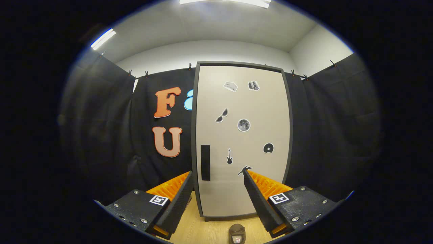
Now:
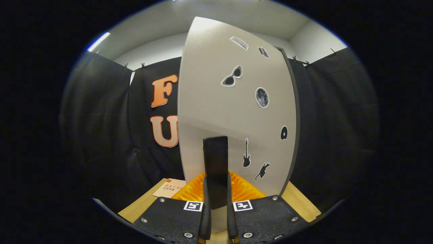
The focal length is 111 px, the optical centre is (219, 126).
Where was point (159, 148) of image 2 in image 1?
[159, 157]
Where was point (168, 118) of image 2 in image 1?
[171, 129]
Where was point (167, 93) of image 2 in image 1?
[171, 105]
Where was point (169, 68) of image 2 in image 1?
[173, 80]
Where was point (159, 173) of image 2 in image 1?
[158, 181]
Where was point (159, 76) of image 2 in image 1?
[162, 86]
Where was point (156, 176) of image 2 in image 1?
[155, 183]
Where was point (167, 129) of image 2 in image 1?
[169, 140]
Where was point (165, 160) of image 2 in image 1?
[165, 169]
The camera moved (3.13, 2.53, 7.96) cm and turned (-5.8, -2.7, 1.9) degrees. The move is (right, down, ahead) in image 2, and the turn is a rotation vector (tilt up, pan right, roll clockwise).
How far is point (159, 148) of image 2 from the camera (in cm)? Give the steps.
Match in image 1: (159, 157)
Lens distortion: too large to triangulate
Estimated depth ≈ 81.8 cm
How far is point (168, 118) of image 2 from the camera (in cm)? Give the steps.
Match in image 1: (171, 129)
Lens distortion: small
Corrected for the turn = (171, 129) rotated by (5.8, 2.7, -1.9) degrees = (177, 119)
Shift in x = 177 - 168 = 9 px, too small to triangulate
Estimated depth ≈ 78.8 cm
